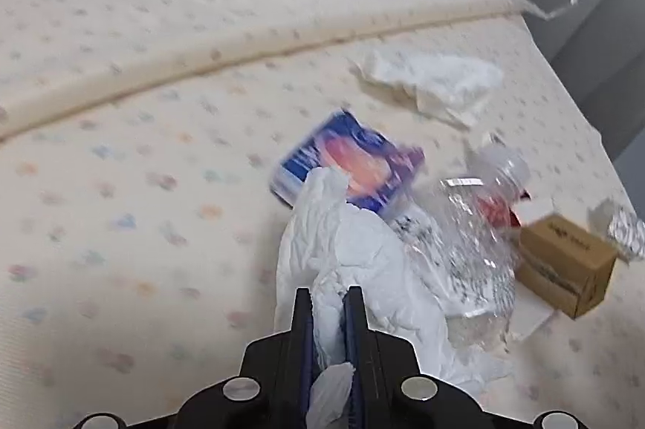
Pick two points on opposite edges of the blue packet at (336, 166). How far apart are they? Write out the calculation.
Actual span ≈ 5.5 cm
Edge pixels: (296, 146), (398, 199)
Apparent span = √((398 - 296)² + (199 - 146)²) = 115 px
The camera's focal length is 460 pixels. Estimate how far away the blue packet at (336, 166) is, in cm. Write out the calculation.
Depth = focal length · actual span / apparent span = 460 · 5.5 / 115 = 22.0 cm
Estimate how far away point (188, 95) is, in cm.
24.4
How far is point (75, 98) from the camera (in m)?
0.202
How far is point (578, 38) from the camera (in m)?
0.745
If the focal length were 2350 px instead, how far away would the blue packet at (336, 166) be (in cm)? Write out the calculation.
Depth = focal length · actual span / apparent span = 2350 · 5.5 / 115 = 112.4 cm
